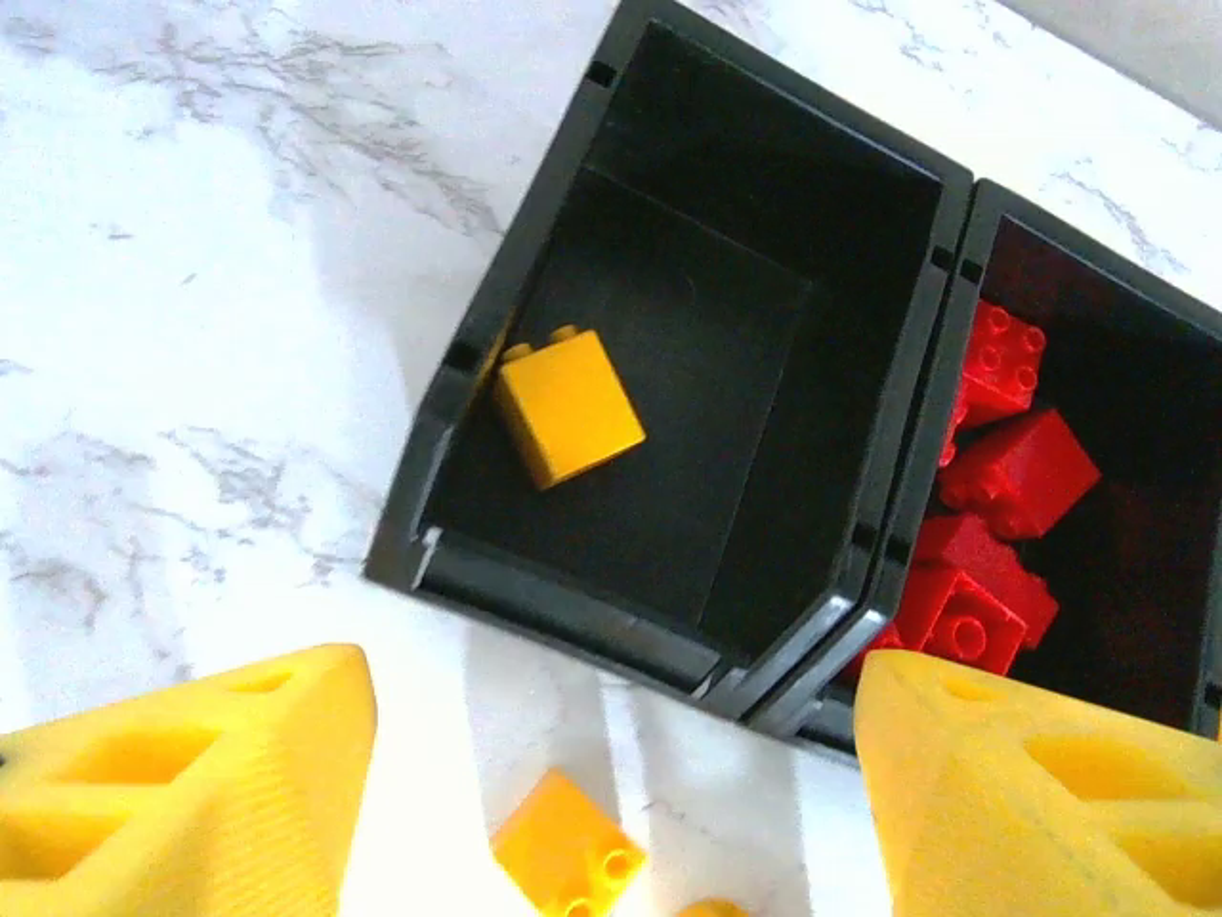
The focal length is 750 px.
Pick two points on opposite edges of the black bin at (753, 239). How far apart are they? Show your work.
Physical size ≈ 18.1 cm
Opposite edges: (569, 649), (842, 102)
Size in the image = √((842 − 569)² + (649 − 102)²) = 611 px
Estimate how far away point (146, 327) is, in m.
0.234
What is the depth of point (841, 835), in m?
0.261
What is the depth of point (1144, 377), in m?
0.268
